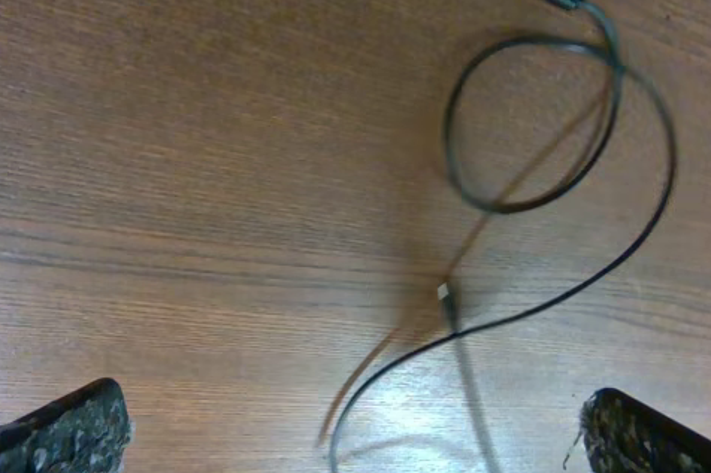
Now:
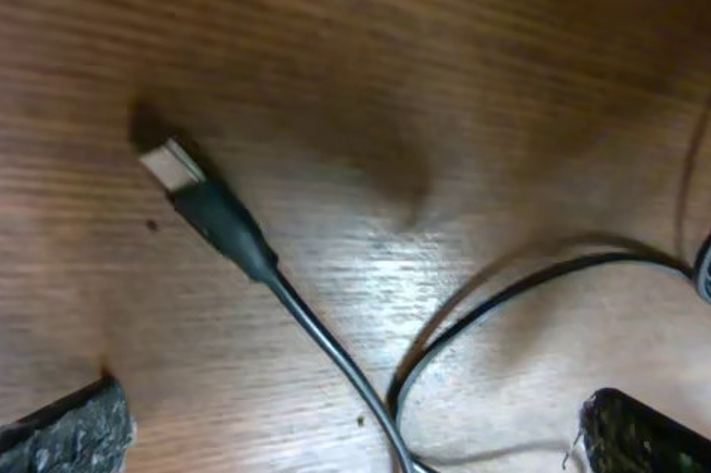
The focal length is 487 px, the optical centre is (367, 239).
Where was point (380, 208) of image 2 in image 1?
[387, 449]
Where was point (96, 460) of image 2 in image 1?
on the gripper
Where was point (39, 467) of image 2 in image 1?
on the gripper
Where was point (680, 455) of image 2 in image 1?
on the gripper
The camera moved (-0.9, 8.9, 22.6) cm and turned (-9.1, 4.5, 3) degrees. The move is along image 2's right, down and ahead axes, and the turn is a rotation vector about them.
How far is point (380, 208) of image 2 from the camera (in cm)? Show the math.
Same point in image 1: (387, 449)
Lens distortion: small
Without the rotation = (387, 449) rotated by (9.1, -4.5, -3) degrees = (357, 362)
Shift in y = 362 - 208 = 154 px
Pixels from centre = 362 - 239 = 123 px
Depth = (focal length · move down - pixels from centre · move ahead) / shift = (487 · 8.9 - 123 · 22.6) / 154 = (4334.3 - 2779.8) / 154 = 1554.5 / 154 = 10.1 cm
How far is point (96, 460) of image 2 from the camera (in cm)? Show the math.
Same point in image 1: it moves with the camera, so can't triangulate
Depth ≈ 8.3 cm
